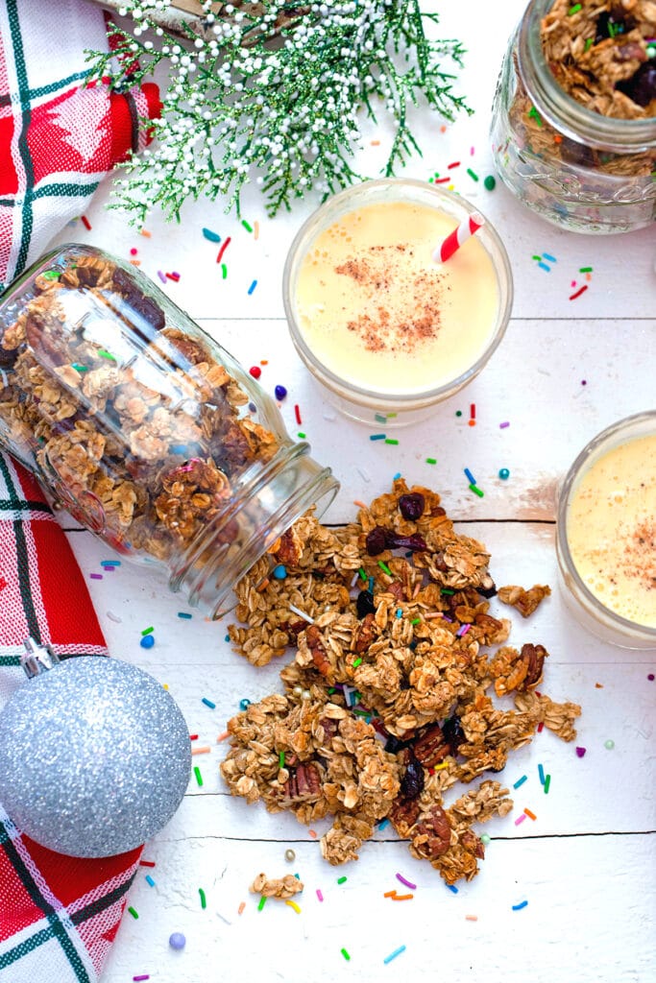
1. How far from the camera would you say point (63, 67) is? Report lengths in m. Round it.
about 0.61 m
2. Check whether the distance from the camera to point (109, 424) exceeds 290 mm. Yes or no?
yes
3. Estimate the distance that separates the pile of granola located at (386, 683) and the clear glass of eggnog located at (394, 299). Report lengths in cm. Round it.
about 15 cm
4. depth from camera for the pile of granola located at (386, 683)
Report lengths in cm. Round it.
about 60 cm
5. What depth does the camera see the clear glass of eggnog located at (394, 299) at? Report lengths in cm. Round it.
about 59 cm
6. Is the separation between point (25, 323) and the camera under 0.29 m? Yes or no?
no
